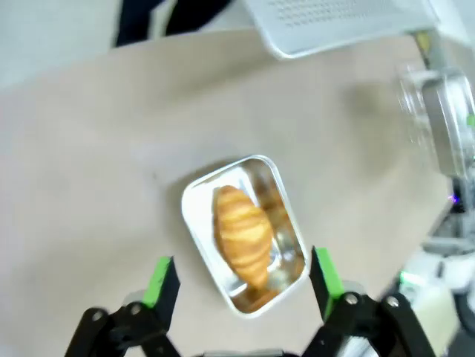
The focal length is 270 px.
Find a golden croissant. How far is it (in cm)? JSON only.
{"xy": [245, 233], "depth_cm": 33.2}
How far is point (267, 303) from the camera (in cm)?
33.1
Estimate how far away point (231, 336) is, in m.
0.362
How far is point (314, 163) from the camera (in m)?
0.443
